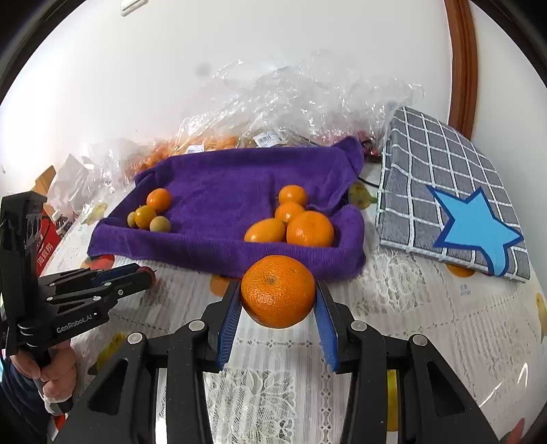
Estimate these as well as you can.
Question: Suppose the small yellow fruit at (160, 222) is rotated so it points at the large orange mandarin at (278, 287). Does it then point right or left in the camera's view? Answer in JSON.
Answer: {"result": "right"}

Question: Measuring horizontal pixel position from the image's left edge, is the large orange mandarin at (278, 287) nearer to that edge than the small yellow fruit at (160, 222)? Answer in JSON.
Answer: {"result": "no"}

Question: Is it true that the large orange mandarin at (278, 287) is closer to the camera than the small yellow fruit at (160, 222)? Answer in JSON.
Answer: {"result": "yes"}

